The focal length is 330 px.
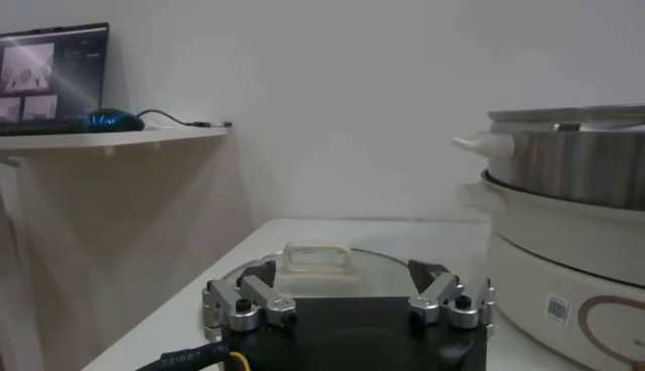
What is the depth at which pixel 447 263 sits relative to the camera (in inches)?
19.69

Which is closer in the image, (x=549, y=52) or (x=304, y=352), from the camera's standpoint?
(x=304, y=352)

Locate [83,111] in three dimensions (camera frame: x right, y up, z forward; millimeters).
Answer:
(-559, 178, 755)

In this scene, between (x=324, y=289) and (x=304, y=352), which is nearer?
(x=304, y=352)

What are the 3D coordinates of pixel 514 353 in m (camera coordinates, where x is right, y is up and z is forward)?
(0.176, -0.153, 0.305)

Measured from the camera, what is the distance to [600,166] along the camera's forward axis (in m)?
0.24

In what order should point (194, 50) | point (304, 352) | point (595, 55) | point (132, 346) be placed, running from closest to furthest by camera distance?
1. point (304, 352)
2. point (132, 346)
3. point (595, 55)
4. point (194, 50)

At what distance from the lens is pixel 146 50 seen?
774mm

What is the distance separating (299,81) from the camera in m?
0.71

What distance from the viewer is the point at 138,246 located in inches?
34.28

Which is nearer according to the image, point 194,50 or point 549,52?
point 549,52

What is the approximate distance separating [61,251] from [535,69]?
4.104ft

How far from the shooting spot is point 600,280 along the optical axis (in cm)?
25.4

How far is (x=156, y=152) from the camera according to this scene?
0.81 m

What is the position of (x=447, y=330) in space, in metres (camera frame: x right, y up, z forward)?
(0.055, -0.063, 0.148)

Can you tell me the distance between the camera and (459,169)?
0.68 meters

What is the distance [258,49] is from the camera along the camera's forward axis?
71.9 centimetres

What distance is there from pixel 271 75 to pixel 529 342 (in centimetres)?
65.0

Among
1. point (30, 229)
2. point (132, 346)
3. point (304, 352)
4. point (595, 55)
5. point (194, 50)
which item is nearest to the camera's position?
point (304, 352)

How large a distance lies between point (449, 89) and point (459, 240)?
0.973 ft

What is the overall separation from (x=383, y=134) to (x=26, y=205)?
1004 millimetres

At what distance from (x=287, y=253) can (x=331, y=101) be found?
393mm

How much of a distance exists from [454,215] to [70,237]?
1009mm
